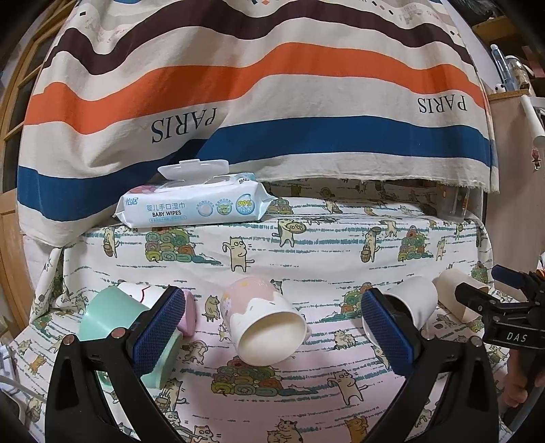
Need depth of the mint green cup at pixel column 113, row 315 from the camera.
About 14.9 centimetres.
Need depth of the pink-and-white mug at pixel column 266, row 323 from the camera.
About 25.4 centimetres.
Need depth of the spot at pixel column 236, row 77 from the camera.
About 29.6 centimetres.
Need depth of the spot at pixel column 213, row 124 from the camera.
About 31.7 centimetres.
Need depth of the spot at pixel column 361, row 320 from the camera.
About 28.5 centimetres.
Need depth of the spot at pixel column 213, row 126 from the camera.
About 31.8 centimetres.
